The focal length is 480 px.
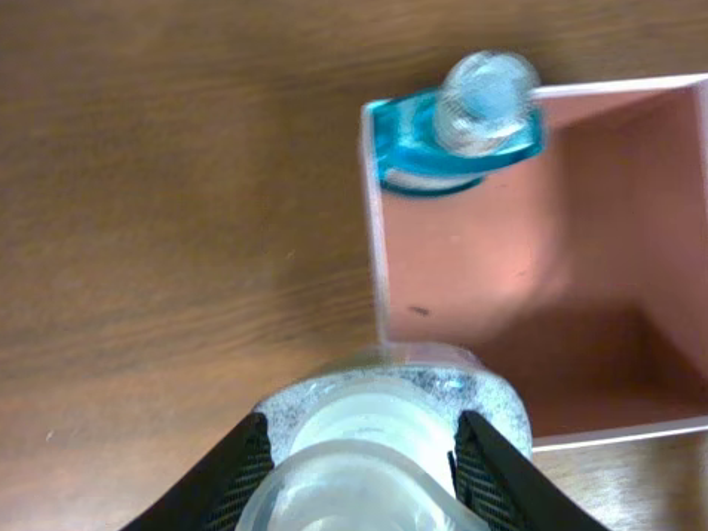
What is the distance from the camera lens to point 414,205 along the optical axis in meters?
0.344

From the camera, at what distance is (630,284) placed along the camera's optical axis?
34.2cm

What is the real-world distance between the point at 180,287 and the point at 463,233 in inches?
8.05

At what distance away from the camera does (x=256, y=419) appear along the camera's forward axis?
0.089 m

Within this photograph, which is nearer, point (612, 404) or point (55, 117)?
point (612, 404)

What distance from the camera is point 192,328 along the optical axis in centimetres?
34.3

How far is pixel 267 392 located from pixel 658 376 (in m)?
0.272

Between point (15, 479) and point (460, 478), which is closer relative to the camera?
point (460, 478)

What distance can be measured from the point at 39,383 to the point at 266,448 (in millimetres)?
329

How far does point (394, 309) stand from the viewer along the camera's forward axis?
0.342 m

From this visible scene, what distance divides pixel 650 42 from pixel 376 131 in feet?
0.853

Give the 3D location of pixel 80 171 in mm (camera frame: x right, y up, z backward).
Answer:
(-192, 66, -343)

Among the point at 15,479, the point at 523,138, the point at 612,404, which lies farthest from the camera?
the point at 15,479

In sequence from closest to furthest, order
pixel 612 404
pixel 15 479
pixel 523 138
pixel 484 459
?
pixel 484 459
pixel 523 138
pixel 612 404
pixel 15 479

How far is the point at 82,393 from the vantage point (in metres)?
0.342

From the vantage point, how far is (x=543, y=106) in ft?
0.904

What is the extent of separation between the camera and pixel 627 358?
1.119 ft

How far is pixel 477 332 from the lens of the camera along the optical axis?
13.50 inches

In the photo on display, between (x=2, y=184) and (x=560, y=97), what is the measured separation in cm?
37.2

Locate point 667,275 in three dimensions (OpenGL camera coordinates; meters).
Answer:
(0.206, -0.006, -0.308)

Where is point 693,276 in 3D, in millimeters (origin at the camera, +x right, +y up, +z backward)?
(204, -7, -281)

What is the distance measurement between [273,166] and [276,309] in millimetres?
101

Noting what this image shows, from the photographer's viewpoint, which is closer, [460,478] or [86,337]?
[460,478]
